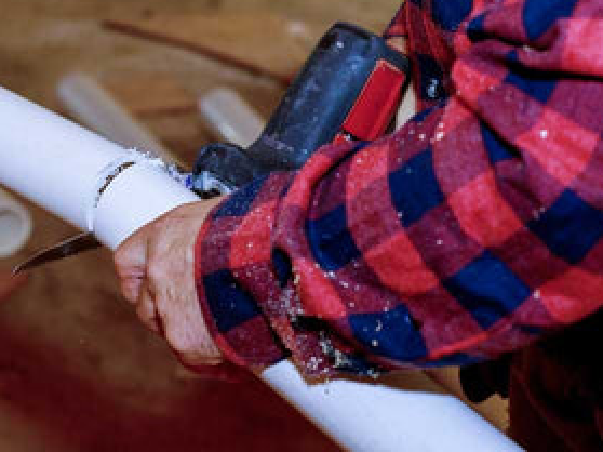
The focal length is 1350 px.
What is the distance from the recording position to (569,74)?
90cm

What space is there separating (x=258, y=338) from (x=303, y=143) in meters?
0.36

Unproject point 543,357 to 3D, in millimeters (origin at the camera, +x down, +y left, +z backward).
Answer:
(135, -247, -1411)

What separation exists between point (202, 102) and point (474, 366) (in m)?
2.14

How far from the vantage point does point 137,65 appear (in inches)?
153

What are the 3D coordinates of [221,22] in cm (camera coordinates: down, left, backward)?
(-64, 25, -424)

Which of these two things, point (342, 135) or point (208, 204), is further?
point (342, 135)

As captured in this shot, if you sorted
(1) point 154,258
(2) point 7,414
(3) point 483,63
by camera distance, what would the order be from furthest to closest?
(2) point 7,414 → (1) point 154,258 → (3) point 483,63

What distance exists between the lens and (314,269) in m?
1.03

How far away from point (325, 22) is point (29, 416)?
7.50ft

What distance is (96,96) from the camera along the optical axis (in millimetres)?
3441

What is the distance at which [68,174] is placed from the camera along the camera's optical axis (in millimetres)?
1246

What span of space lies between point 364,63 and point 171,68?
8.33 ft

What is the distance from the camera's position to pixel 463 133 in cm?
97

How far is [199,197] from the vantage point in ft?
4.30

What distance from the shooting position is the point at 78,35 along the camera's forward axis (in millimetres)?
4042

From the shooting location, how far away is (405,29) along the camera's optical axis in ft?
5.03

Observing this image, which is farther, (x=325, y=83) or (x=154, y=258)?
(x=325, y=83)

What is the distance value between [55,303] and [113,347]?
20 centimetres

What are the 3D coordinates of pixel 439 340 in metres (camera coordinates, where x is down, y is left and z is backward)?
(0.09, -0.10, -1.02)

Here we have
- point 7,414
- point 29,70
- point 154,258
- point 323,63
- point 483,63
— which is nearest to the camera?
point 483,63

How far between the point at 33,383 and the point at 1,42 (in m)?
1.67

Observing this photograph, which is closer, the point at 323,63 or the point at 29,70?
the point at 323,63
